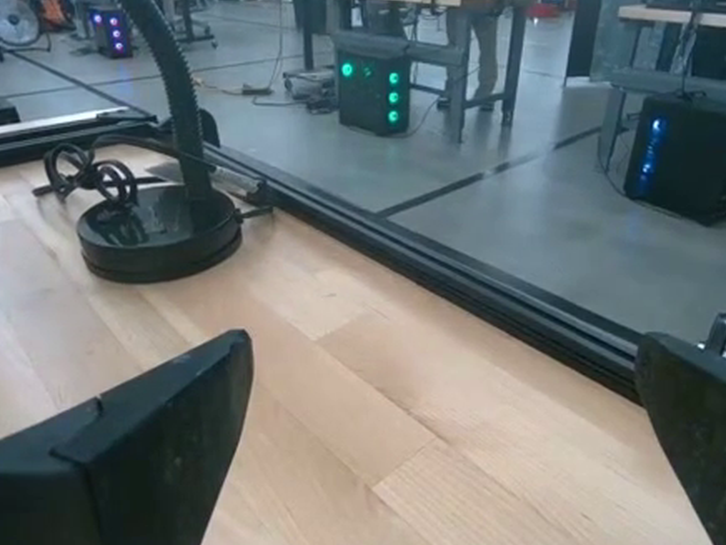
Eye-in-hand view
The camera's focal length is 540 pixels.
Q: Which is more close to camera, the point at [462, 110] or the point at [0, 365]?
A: The point at [0, 365]
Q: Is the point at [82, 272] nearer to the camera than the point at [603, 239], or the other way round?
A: The point at [82, 272]
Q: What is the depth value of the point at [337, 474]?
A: 10.4 in
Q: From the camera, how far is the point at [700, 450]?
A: 3.3 in
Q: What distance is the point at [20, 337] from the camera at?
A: 14.4 in
